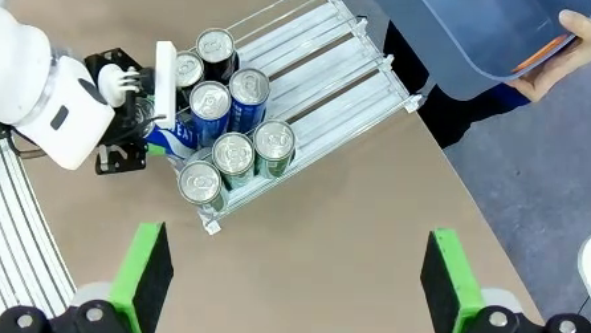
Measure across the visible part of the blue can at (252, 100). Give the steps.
Real size ≈ 4.1 cm
Endpoints: (232, 100), (265, 100)
Size in pixels = 265 − 232 = 33 px
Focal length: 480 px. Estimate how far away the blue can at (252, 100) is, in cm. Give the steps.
Distance from the camera = focal length × real size / size in pixels = 480 × 4.1 / 33 = 59.6 cm
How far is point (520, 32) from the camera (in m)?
0.532
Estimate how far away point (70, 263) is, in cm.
64.3
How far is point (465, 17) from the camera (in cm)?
54.2
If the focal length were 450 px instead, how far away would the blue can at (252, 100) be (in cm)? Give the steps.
Distance from the camera = focal length × real size / size in pixels = 450 × 4.1 / 33 = 55.9 cm
